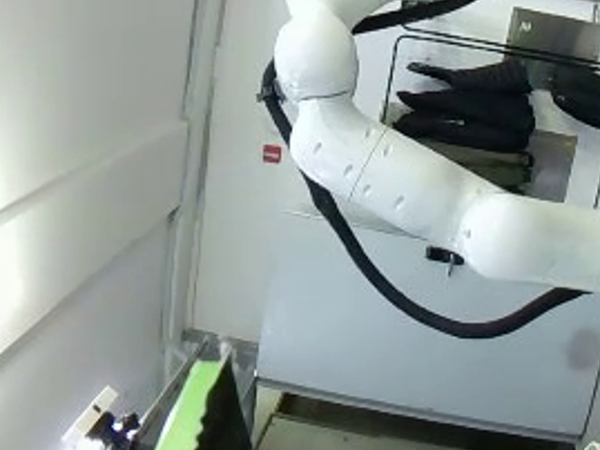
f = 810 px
What is the true 3D distance from point (449, 286) to point (45, 330)?
7 feet

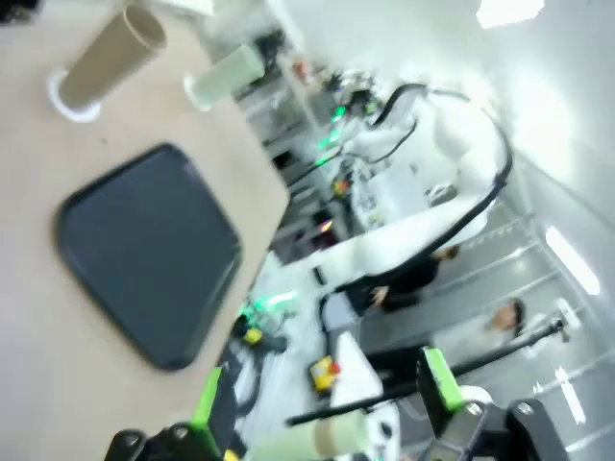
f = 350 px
What is the true 3D distance from point (433, 35) to point (516, 419)?
19 feet

